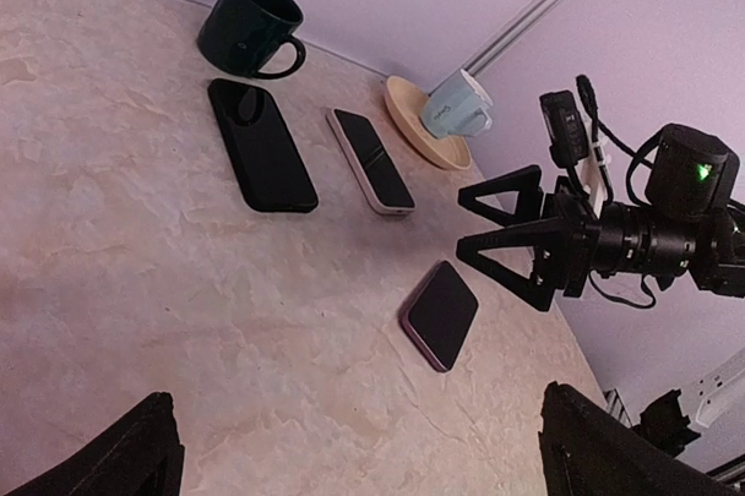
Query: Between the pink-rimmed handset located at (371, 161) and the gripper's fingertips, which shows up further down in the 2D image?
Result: the gripper's fingertips
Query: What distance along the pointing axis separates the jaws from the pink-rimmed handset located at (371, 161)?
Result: 415 millimetres
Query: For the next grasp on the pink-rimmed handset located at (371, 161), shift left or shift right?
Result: right
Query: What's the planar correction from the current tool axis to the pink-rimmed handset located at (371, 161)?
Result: 22 millimetres to the right, 90 millimetres down
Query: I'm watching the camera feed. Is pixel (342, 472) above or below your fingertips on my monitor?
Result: below
